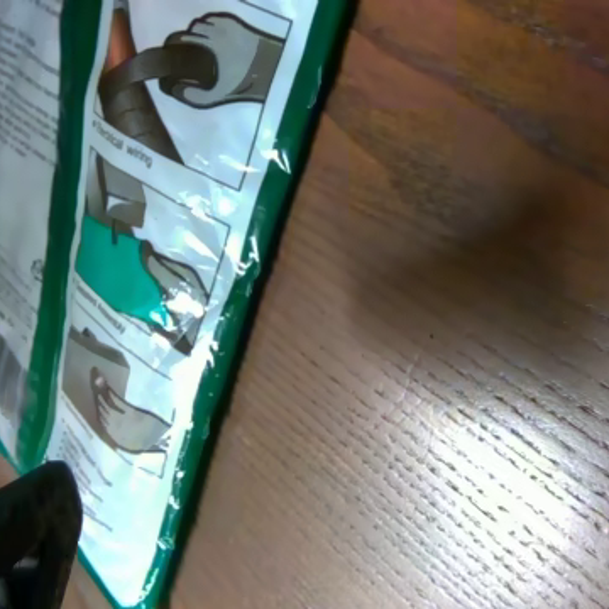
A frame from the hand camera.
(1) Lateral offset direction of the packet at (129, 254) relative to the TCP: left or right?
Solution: left
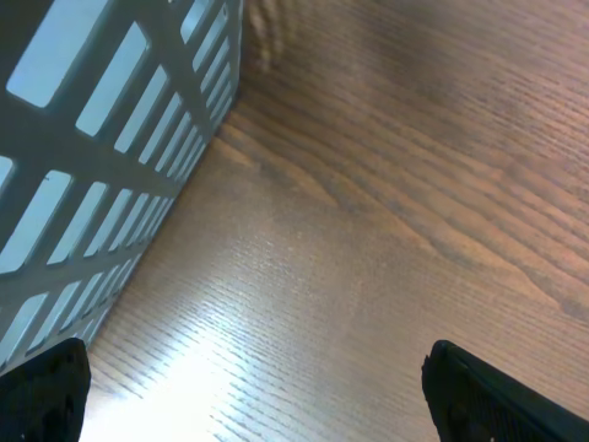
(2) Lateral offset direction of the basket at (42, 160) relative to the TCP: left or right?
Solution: left
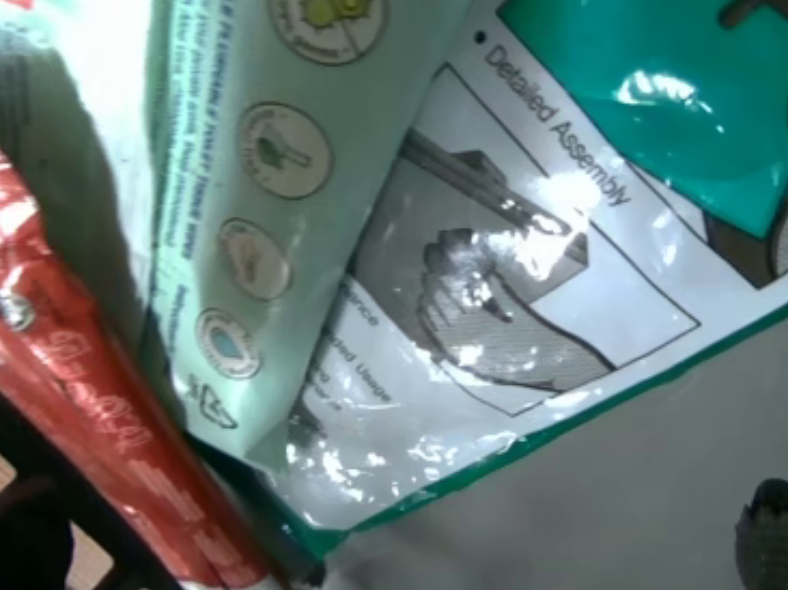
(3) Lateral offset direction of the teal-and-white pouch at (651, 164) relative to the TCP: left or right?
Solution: right
